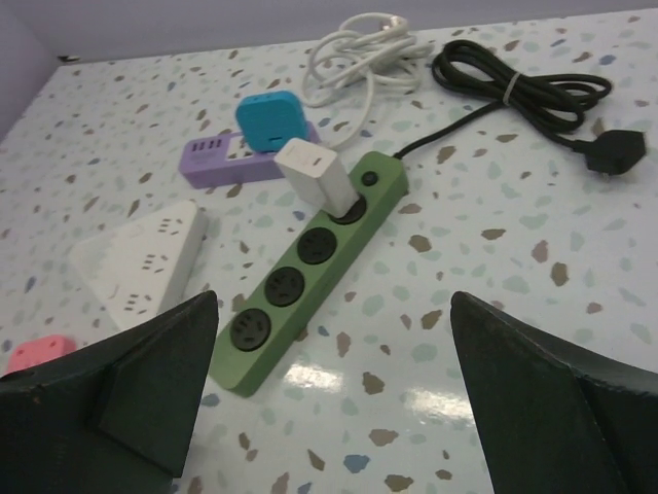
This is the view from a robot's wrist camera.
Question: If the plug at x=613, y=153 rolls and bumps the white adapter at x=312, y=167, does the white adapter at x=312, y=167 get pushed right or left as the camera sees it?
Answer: left

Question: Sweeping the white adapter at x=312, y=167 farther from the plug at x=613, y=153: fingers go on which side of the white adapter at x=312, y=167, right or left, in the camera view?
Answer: right

